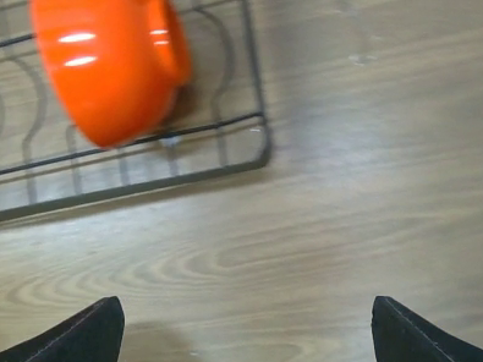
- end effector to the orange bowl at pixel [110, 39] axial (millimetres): 163
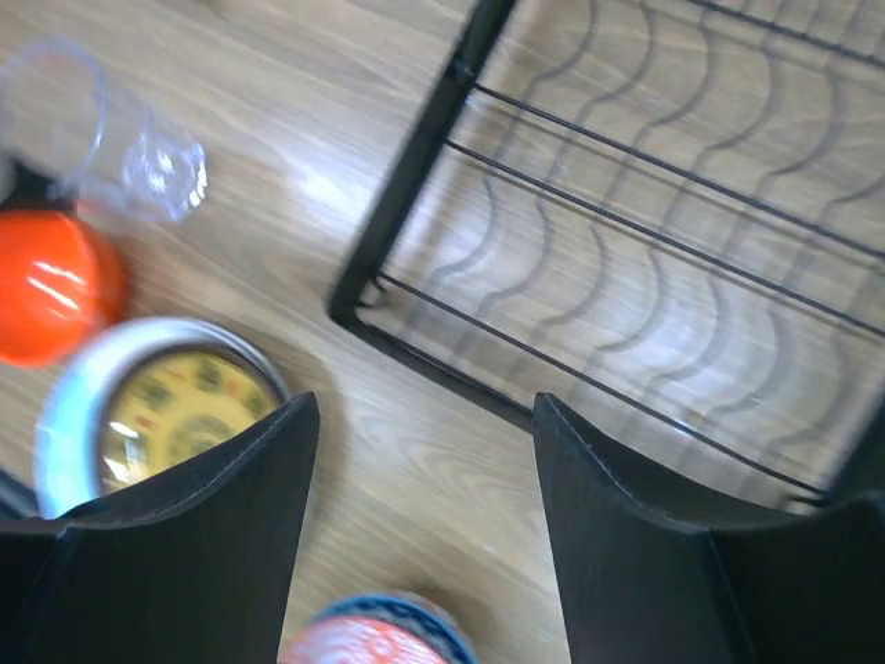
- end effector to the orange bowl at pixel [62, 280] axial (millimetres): 201
